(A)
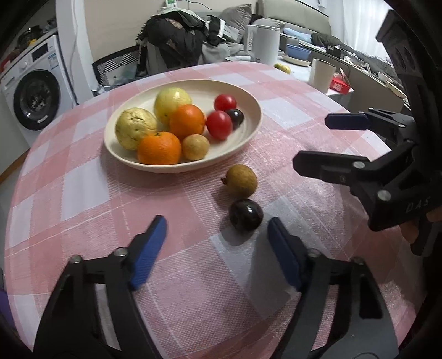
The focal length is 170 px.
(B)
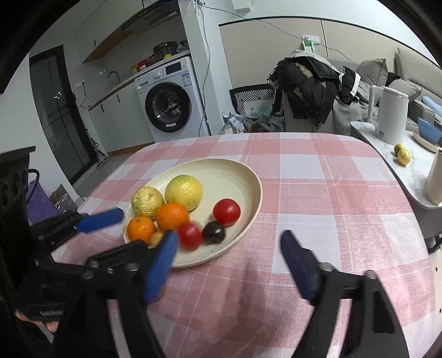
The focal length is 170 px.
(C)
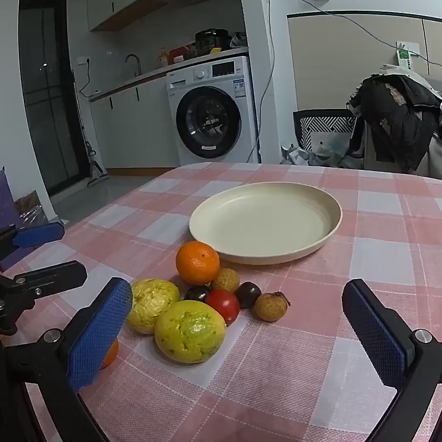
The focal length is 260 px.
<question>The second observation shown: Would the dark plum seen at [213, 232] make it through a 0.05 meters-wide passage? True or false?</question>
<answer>true</answer>
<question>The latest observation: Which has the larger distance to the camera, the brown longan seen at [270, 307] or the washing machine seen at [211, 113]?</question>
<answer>It's the washing machine.</answer>
